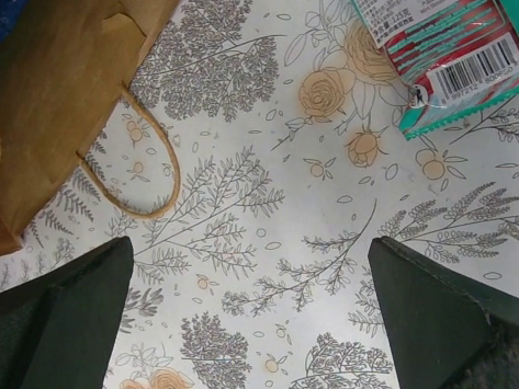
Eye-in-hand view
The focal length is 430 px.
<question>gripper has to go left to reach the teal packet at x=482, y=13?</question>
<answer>no</answer>
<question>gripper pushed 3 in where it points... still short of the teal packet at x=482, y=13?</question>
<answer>yes</answer>
